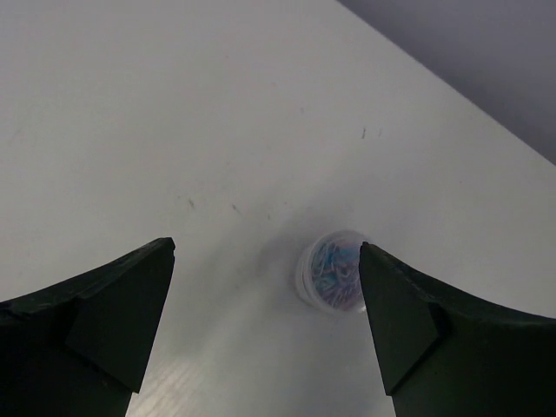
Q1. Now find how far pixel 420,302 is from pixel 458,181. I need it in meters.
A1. 0.288 m

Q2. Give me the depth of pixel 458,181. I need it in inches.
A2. 13.0 in

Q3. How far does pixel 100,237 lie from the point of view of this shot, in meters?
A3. 0.264 m

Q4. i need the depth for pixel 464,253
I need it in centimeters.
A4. 30.6 cm

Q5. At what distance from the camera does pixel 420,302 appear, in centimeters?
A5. 8.4 cm

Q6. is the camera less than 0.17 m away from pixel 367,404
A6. No

